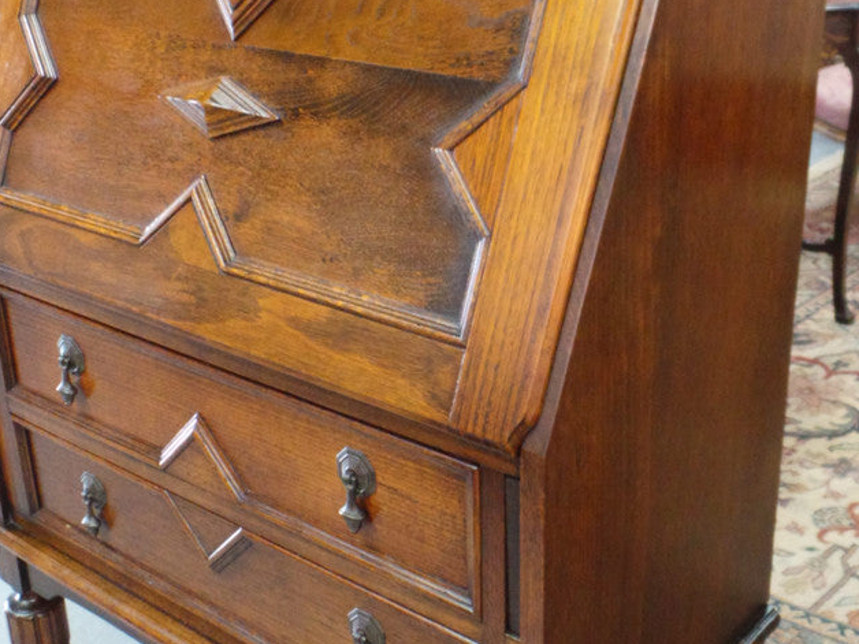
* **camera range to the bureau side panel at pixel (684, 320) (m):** 1.34
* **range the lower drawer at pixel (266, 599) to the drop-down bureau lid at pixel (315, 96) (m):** 0.50
